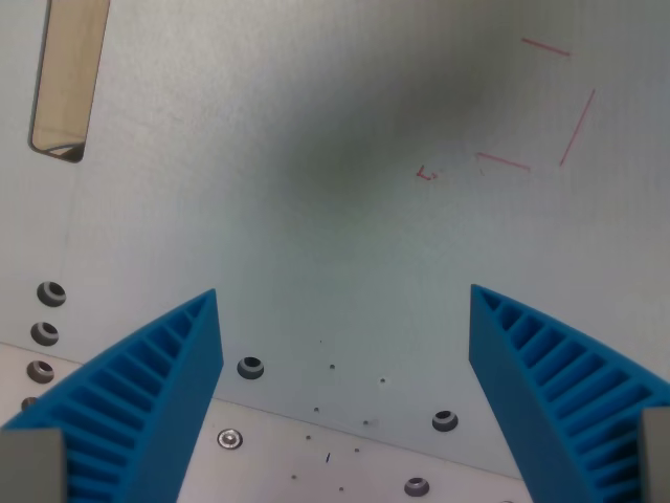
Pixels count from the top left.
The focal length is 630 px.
Q1. Estimate how far from the lens the white table at pixel (345, 210) is.
A1. About 0.318m from the camera.

Q2. i need the depth for the surface at (606, 238)
A2. Approximately 0.326m.

Q3. What distance is the surface at (463, 441) from the camera at?
A3. I'd estimate 0.380m.

Q4. At what distance from the camera does the surface at (87, 17) appear?
A4. Roughly 0.278m.

Q5. Estimate how far from the lens the surface at (239, 148) is.
A5. That's 0.304m.

Q6. how far away is the surface at (309, 221) from the camera in this shot
A6. The surface at (309, 221) sits about 0.320m away.

